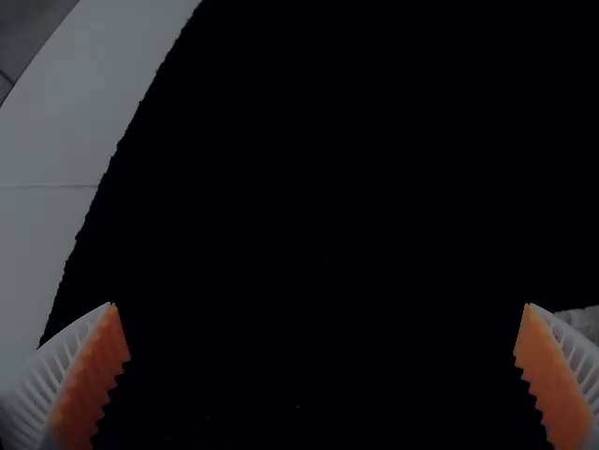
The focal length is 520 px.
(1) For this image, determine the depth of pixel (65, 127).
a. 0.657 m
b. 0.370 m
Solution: b.
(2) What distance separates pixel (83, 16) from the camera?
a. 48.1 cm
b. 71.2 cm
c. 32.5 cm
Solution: a.
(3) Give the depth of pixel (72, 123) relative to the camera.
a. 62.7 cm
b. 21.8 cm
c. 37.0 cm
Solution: c.
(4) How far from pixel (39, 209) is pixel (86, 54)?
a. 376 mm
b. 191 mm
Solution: b.
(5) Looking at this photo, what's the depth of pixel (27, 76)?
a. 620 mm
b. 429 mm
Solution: b.
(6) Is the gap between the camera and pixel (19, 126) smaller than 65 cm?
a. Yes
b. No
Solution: a.
